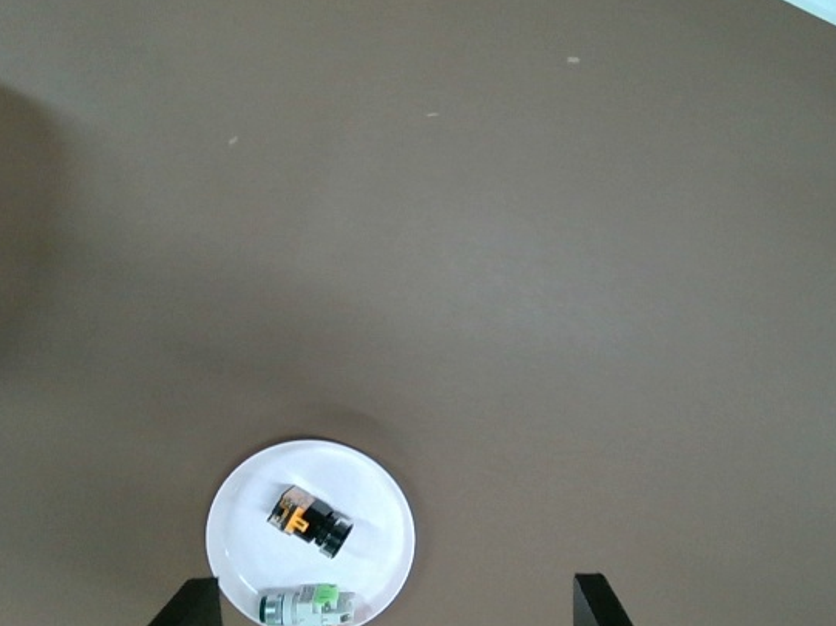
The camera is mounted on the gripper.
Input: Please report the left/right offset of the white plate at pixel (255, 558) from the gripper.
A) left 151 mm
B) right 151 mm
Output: A) left 151 mm
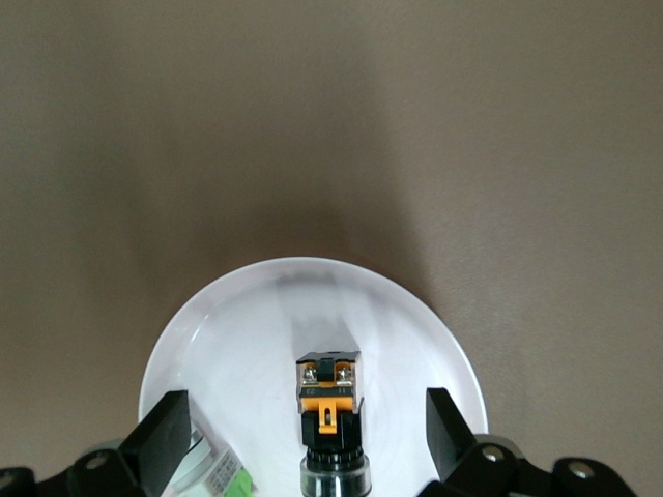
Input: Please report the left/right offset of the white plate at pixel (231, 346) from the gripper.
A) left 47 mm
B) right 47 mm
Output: A) left 47 mm
